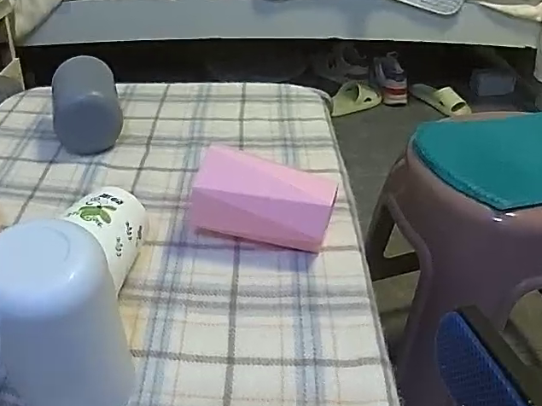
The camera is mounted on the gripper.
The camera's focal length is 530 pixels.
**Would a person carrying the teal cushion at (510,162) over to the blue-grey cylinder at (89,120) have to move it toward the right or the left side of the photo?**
left

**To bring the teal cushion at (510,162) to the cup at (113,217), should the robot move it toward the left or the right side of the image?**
left

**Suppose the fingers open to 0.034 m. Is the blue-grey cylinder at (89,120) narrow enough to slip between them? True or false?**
false

